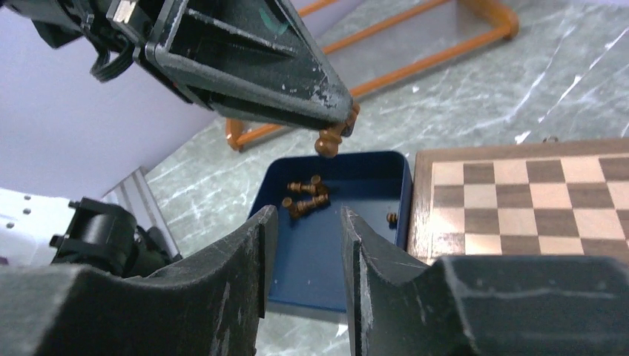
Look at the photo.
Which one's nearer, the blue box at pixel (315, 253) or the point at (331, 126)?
point at (331, 126)
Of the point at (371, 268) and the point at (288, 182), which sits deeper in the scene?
point at (288, 182)
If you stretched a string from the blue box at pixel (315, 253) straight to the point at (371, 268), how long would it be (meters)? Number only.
0.324
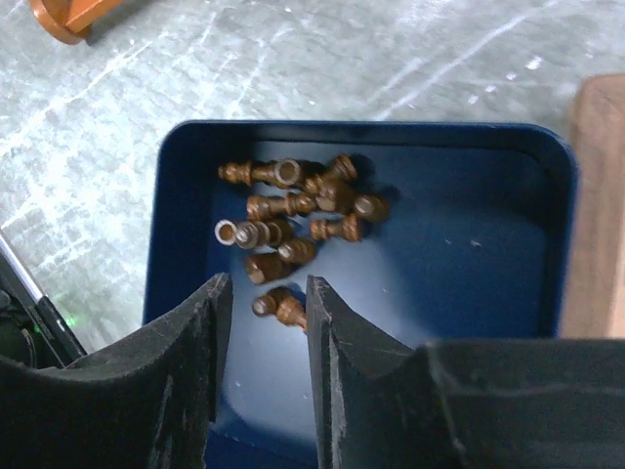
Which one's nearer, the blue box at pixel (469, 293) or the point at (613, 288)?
point at (613, 288)
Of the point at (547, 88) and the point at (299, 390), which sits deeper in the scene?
point at (299, 390)
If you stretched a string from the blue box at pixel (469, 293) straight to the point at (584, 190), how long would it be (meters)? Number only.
0.068
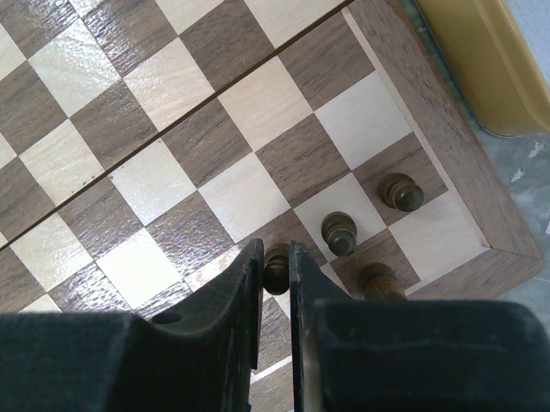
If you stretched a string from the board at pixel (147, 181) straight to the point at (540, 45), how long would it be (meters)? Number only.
0.189
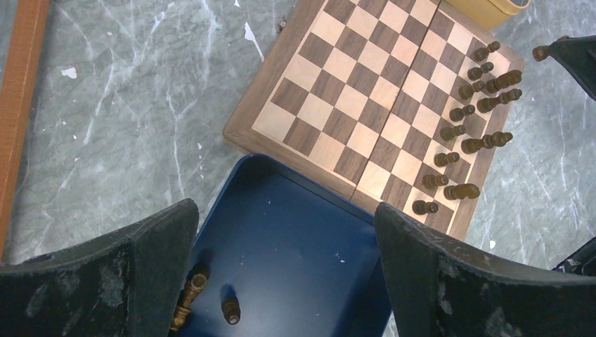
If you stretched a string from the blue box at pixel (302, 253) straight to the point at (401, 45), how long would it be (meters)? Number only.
0.260
